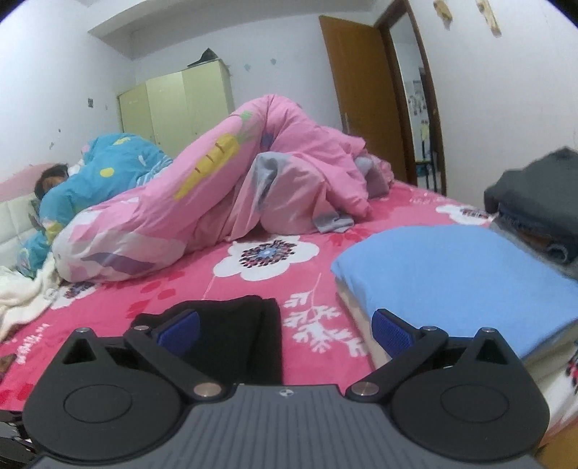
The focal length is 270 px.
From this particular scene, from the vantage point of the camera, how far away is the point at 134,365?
72 millimetres

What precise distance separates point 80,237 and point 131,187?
33.1cm

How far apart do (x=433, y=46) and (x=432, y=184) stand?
201.2 cm

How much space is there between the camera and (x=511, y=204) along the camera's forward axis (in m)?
0.283

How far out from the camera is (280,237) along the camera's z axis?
0.701 m

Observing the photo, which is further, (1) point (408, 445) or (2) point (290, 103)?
(2) point (290, 103)

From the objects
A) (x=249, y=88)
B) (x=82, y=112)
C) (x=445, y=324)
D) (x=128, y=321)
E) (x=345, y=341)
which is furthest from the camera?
(x=249, y=88)

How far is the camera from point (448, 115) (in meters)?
1.521

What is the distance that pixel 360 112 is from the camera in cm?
214.0

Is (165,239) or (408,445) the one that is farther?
(165,239)

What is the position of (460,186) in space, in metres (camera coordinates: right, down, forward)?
(1.261, -0.449, 1.629)

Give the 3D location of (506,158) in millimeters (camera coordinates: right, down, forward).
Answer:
(1221, -501, 1069)

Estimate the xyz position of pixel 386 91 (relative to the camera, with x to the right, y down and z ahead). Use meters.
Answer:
(0.991, -1.554, 2.221)

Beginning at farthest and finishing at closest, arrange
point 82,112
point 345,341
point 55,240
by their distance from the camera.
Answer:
point 82,112
point 55,240
point 345,341

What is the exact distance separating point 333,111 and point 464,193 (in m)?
1.453

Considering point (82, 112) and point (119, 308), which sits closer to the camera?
point (119, 308)

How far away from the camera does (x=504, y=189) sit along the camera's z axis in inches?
11.86

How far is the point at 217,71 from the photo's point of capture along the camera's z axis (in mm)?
1918

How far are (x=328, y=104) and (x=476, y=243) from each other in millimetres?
2496

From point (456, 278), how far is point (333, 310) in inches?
7.20

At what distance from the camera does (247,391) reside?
0.056m

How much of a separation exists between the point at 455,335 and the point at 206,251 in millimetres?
646

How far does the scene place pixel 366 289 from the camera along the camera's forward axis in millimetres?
249
